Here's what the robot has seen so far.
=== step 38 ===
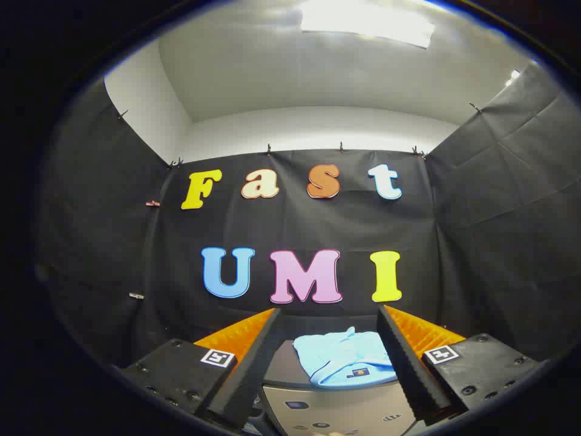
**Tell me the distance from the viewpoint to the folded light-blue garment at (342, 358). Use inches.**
12.8

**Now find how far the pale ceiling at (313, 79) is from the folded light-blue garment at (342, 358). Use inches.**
105.8

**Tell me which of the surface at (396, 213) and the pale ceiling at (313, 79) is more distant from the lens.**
pale ceiling at (313, 79)

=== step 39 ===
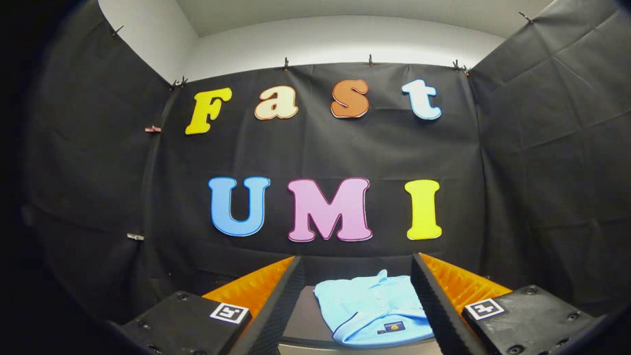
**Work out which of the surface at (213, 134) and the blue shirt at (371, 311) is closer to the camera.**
blue shirt at (371, 311)

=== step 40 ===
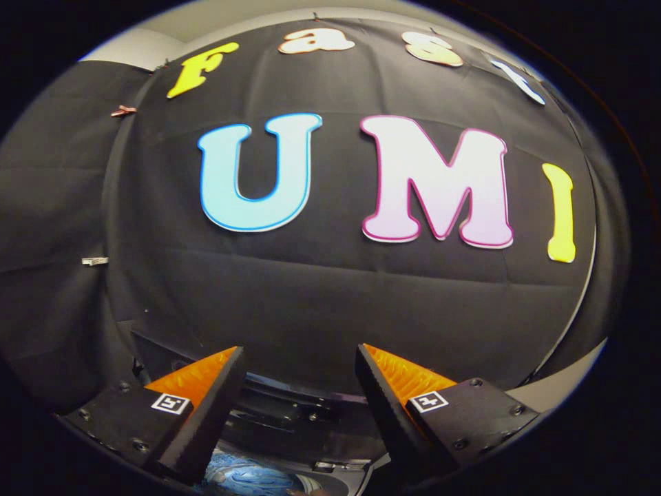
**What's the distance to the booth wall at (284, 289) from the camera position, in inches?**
19.3

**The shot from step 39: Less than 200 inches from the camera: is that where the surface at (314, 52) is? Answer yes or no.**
Yes.

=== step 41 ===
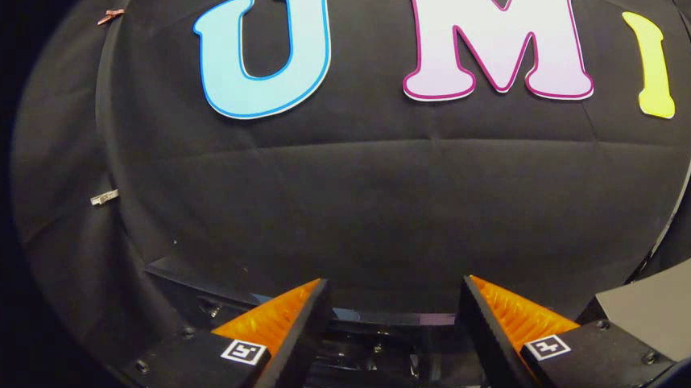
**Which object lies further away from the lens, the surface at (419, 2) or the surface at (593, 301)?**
surface at (419, 2)

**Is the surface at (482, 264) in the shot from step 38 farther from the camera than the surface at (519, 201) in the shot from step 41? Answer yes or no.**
Yes.

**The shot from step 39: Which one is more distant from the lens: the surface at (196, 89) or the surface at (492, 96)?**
surface at (196, 89)

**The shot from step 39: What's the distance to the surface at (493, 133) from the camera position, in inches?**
30.4

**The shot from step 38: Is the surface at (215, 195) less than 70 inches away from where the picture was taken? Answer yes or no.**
Yes.

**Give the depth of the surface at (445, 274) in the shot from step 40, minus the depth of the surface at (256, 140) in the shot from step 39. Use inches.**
-26.3

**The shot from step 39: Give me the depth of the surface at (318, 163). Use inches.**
39.5

